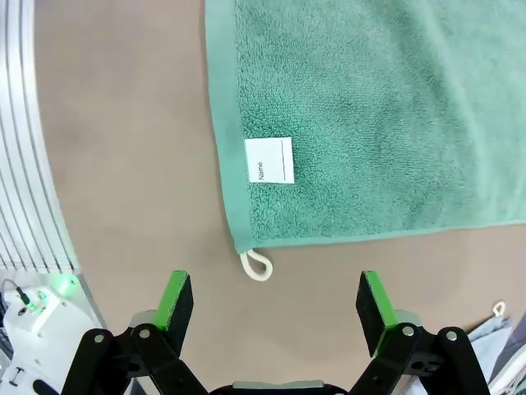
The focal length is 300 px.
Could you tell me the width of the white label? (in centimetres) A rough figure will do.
3
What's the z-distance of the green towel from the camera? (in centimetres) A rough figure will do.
18
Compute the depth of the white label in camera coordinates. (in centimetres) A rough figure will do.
20
